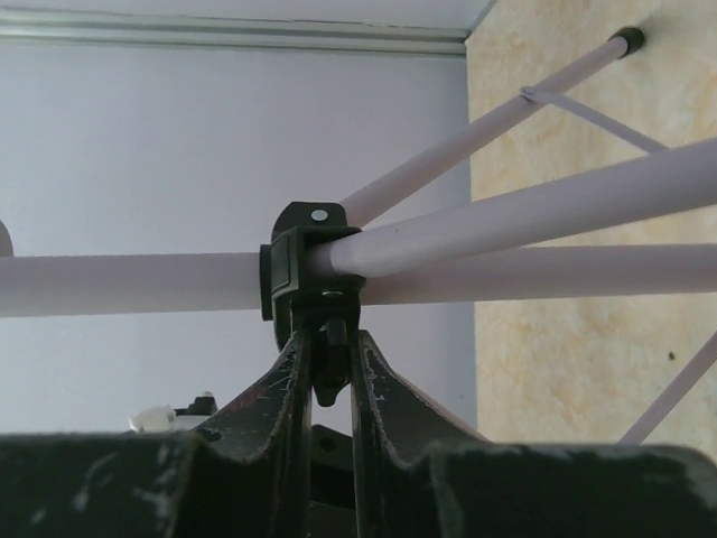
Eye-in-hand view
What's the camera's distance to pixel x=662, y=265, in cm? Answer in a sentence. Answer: In this image, the depth of pixel x=662, y=265 is roughly 17.8 centimeters.
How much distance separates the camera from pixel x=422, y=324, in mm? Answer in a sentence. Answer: Looking through the camera, pixel x=422, y=324 is about 697 millimeters away.
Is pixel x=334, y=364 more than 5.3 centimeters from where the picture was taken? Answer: yes
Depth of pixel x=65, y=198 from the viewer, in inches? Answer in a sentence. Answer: The distance between the lens and pixel x=65, y=198 is 24.8 inches.
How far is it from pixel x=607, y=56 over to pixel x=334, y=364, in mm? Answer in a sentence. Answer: The estimated distance from pixel x=334, y=364 to pixel x=607, y=56 is 291 millimeters.
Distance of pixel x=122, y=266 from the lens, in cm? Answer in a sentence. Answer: Measured from the camera, pixel x=122, y=266 is 15.8 centimeters away.
